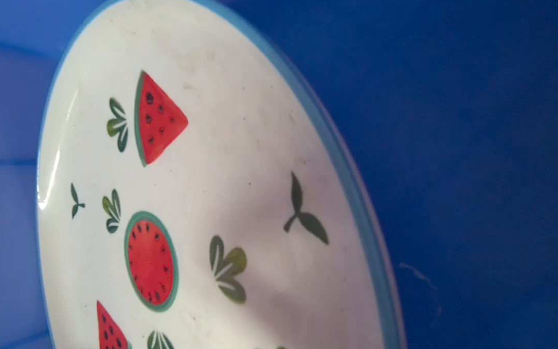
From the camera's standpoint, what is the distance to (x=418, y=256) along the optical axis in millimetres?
109

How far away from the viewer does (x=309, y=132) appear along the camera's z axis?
3.34 inches

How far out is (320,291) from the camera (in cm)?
9.0

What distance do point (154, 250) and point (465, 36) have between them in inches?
5.12

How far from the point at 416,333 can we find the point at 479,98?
0.067m

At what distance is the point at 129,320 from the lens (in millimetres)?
158

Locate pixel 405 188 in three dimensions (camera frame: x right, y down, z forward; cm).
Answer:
(3.8, 0.4, 11.0)

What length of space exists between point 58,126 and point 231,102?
118 millimetres

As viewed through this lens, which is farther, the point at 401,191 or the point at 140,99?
the point at 140,99

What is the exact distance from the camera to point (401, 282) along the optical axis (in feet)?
0.367

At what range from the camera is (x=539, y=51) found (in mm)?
94

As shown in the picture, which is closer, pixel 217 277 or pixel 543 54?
pixel 543 54

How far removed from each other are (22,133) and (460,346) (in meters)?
0.223

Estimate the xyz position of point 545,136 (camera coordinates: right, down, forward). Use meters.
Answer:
(0.067, -0.009, 0.094)

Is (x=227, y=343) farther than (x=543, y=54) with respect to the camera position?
Yes

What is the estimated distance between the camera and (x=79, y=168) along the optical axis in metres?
0.169

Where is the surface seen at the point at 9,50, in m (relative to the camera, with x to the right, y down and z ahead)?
(-0.147, -0.063, 0.177)

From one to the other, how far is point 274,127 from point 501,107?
0.061 metres

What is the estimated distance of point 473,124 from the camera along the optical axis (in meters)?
0.101

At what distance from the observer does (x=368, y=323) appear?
0.259ft

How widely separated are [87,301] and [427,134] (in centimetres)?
17.9
